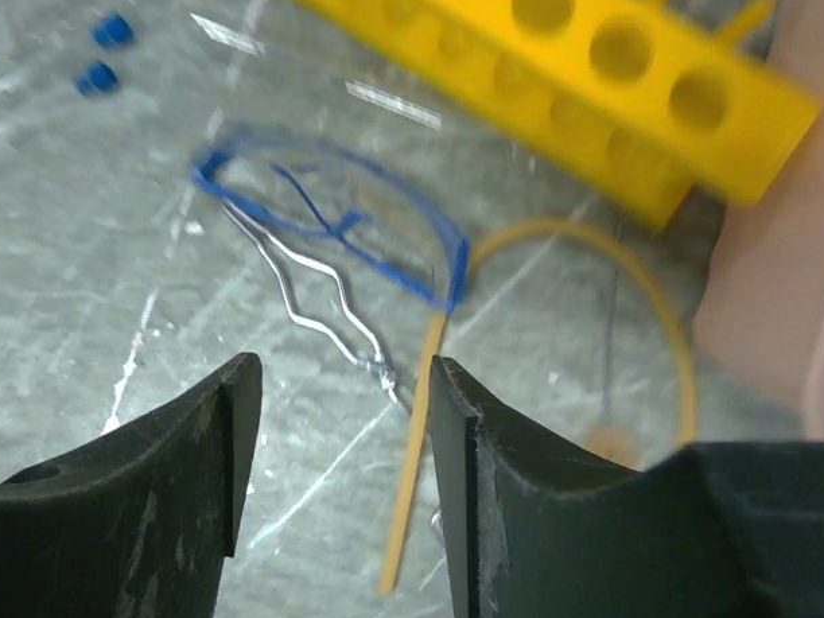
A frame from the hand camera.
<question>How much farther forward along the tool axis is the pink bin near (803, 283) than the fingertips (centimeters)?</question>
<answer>3.8 cm</answer>
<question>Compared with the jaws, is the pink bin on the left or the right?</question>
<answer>right</answer>
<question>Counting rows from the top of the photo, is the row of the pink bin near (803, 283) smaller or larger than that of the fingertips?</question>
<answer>smaller</answer>
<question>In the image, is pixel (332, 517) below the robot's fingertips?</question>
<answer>yes</answer>
